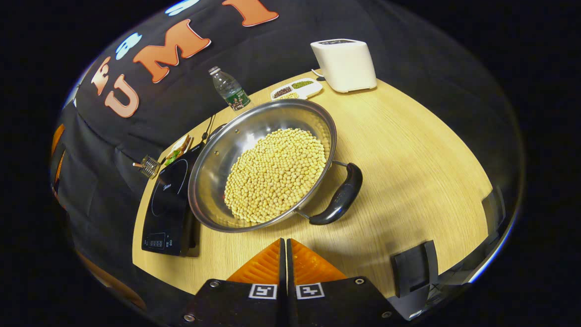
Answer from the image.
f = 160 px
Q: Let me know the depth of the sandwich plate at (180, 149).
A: 0.508 m
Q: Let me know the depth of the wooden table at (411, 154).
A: 0.187 m
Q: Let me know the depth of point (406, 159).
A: 0.187 m
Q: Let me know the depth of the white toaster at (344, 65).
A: 0.280 m
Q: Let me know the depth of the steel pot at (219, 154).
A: 0.305 m
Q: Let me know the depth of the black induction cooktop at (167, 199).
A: 0.310 m
